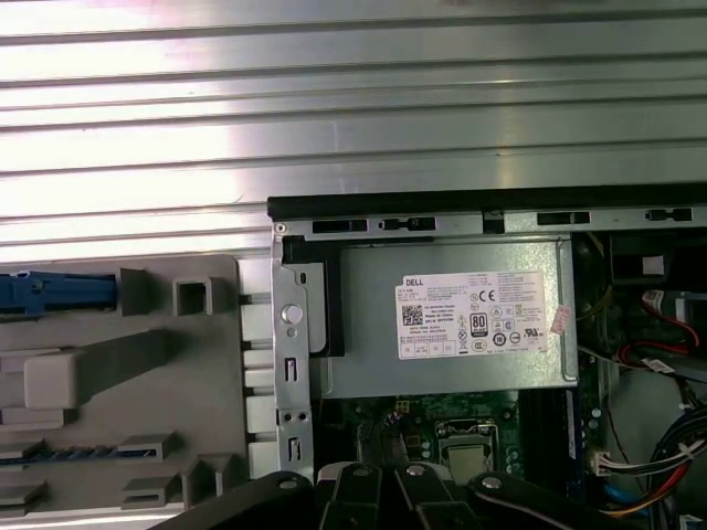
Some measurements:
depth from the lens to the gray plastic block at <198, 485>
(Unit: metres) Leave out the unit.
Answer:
0.337
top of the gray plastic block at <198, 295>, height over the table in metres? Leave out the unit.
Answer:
0.043
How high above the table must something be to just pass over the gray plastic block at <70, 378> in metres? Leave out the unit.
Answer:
0.141
